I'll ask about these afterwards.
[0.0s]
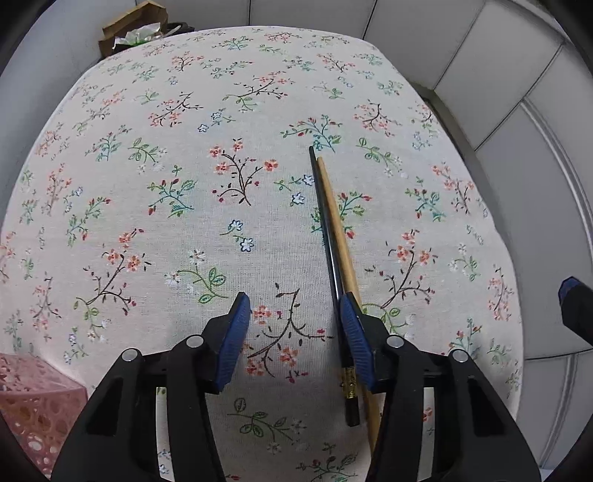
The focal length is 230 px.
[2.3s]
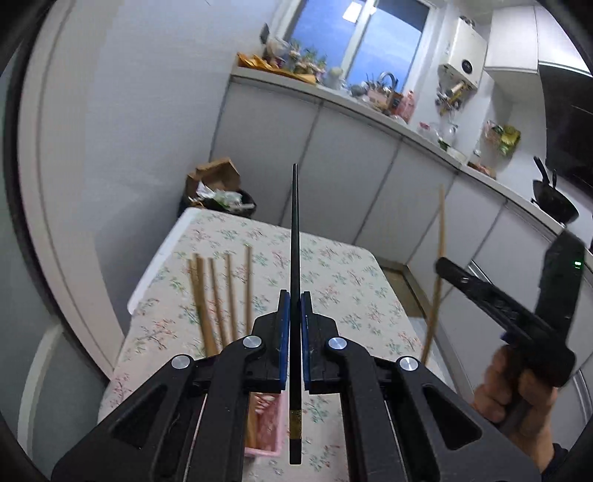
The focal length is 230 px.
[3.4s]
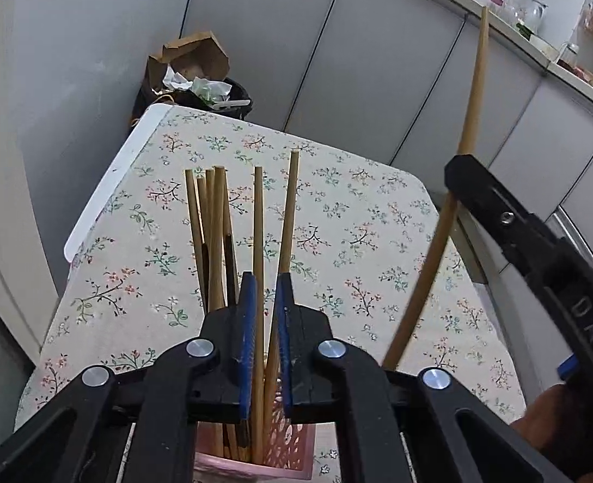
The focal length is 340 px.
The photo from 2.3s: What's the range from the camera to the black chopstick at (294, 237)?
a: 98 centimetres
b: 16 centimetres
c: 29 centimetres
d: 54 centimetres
b
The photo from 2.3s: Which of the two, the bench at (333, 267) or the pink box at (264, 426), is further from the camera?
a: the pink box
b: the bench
b
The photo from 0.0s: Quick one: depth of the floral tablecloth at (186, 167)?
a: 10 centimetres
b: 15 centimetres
b
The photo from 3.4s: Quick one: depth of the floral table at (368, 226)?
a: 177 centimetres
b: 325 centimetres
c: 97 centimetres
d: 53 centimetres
d
